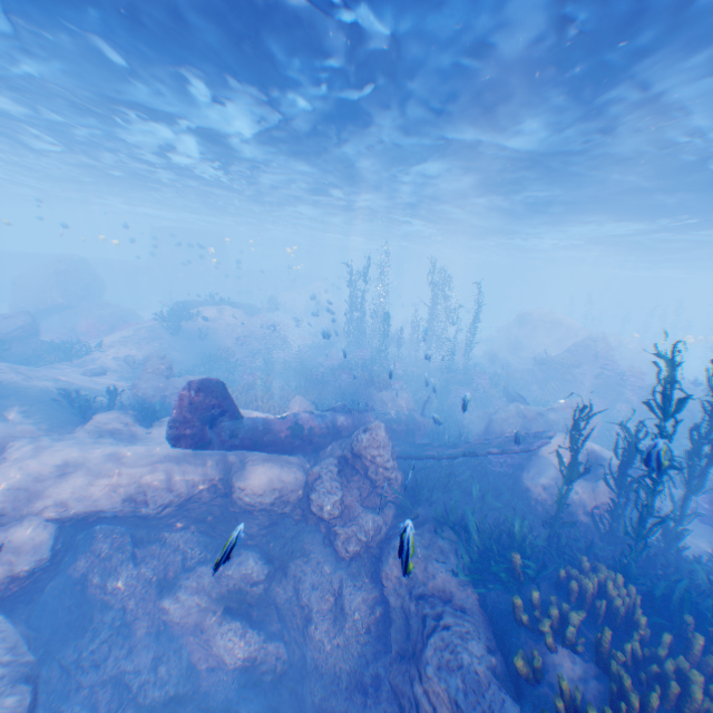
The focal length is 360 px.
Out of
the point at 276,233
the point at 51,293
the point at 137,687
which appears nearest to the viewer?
the point at 137,687

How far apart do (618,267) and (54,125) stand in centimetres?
6718

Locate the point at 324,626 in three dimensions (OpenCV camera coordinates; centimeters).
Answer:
(-82, 699, 922)

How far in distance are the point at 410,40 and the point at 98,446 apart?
14.4 m

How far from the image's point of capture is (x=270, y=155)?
64.8ft

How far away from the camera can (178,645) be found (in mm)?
10070

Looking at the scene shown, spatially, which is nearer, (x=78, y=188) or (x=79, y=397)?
(x=79, y=397)

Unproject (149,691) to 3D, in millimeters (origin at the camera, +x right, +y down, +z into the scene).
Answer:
(-5407, 8760, 9328)

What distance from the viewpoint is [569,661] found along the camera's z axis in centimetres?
595

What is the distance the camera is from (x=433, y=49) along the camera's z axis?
962cm

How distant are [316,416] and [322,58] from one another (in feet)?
35.8

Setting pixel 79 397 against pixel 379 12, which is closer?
pixel 379 12

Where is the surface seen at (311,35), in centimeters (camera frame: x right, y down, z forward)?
(-121, -864, 958)

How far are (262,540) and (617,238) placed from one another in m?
38.2

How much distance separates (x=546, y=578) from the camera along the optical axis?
7863 millimetres

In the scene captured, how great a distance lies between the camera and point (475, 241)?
43.4 m

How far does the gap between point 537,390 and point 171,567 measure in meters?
22.1

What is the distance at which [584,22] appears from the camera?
8.17m

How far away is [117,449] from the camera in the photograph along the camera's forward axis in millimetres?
10438

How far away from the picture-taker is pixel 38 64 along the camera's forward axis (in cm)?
1262

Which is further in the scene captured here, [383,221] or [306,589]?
[383,221]

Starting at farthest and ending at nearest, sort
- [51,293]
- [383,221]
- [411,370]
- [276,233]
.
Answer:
1. [276,233]
2. [383,221]
3. [51,293]
4. [411,370]

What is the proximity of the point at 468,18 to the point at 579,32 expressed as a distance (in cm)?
269
